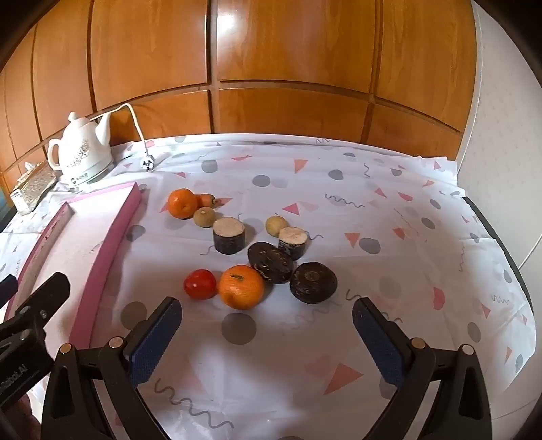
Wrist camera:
1. How far back from the lens is the shallow pink tray near (112, 234)?
Options: 39 cm | 20 cm
20 cm
2. Can you tell how far the small red tomato near (200, 283) is from the camera?
Options: 17 cm | 32 cm | 60 cm | 9 cm
17 cm
3. is the spot at pixel (340, 257) behind the spot at pixel (202, 85) depth-wise
Options: No | Yes
No
4. The spot at pixel (362, 125) — depth?
Options: 91 cm | 43 cm
43 cm
5. which one is more distant the spot at pixel (217, 307) or the spot at pixel (127, 89)
Options: the spot at pixel (217, 307) | the spot at pixel (127, 89)
the spot at pixel (127, 89)
6. Between the small red tomato near (200, 283) and the shallow pink tray near (112, 234), how far is it?
Options: 14 cm | 7 cm | 3 cm
14 cm
7. Next, the distance between the spot at pixel (217, 307) and the spot at pixel (362, 125).
Options: 51 cm | 26 cm
51 cm
8. the spot at pixel (172, 146) or the spot at pixel (275, 310) nearer to camera
Options: the spot at pixel (172, 146) | the spot at pixel (275, 310)
the spot at pixel (275, 310)
